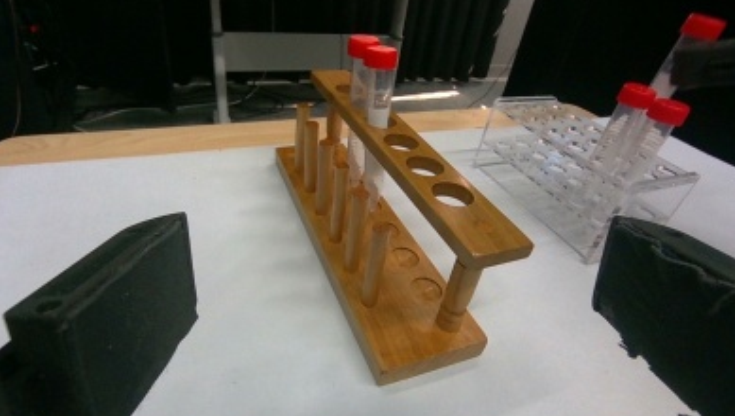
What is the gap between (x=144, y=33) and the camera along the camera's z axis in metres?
1.412

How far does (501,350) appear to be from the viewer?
0.248 meters

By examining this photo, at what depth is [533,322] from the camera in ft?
0.883

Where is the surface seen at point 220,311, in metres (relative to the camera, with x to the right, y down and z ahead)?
(-0.088, 0.061, 0.240)

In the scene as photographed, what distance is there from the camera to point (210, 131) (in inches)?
18.05

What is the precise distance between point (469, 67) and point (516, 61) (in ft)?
3.715

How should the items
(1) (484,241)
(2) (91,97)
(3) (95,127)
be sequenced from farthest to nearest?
(2) (91,97), (3) (95,127), (1) (484,241)

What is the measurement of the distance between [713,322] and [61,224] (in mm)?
344

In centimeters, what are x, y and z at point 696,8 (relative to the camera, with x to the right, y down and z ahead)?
(81.1, -49.2, 104.1)

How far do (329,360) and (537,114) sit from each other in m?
0.295

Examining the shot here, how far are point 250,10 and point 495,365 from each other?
6.459 ft

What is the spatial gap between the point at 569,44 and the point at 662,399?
1.438 meters

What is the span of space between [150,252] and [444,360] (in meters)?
0.193

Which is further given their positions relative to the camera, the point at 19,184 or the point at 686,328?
the point at 19,184

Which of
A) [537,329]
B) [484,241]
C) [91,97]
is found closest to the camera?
[484,241]

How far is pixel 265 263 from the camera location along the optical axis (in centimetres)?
27.7

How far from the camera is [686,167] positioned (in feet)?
1.683

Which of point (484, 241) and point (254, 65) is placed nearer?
point (484, 241)

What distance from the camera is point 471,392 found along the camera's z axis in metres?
0.221

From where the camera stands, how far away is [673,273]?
0.231ft

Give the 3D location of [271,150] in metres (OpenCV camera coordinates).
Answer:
(-0.095, -0.057, 0.403)

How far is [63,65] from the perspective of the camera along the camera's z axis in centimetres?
154.3

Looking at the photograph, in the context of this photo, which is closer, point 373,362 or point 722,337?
point 722,337
